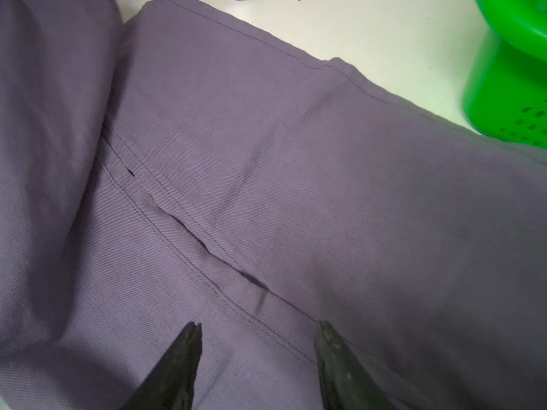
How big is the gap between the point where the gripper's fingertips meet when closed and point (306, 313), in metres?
0.086

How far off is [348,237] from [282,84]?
17.0 cm

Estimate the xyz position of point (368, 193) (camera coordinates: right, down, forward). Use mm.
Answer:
(79, -9, 198)

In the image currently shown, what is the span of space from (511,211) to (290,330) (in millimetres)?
180

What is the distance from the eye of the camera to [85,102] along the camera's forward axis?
23.8 centimetres

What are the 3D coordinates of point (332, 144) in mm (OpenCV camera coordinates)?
(54, -53, 219)

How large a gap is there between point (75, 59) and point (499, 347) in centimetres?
43.6

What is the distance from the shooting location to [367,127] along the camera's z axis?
22.1 centimetres

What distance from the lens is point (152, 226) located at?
21.2 centimetres

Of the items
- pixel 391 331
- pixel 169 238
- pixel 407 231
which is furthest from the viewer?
pixel 169 238

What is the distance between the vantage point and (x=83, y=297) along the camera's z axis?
199mm

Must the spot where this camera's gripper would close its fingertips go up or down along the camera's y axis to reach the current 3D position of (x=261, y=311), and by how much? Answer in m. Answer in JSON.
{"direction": "down", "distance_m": 0.025}

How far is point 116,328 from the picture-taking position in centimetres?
18.7

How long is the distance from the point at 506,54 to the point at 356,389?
192 millimetres

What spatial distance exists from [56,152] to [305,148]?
0.804 ft

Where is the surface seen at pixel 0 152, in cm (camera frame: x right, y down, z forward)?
(-23.7, -4.2, 18.2)

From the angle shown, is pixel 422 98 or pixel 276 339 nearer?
pixel 276 339

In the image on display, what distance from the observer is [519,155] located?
0.192 m

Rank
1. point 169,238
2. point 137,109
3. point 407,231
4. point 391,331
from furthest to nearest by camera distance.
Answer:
1. point 137,109
2. point 169,238
3. point 407,231
4. point 391,331

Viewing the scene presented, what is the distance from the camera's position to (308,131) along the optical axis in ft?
0.745

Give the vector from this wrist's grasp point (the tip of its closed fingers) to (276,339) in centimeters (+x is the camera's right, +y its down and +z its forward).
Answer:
(0.8, 4.1, 7.3)

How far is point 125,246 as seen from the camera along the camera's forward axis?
0.209 meters

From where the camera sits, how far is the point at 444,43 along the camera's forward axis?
24.5cm

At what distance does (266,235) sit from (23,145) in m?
0.232

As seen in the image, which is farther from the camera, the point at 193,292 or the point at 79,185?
the point at 79,185

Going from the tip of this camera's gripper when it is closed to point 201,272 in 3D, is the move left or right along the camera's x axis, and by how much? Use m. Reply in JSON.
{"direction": "left", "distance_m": 0.055}

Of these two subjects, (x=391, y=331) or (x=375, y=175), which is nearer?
(x=391, y=331)
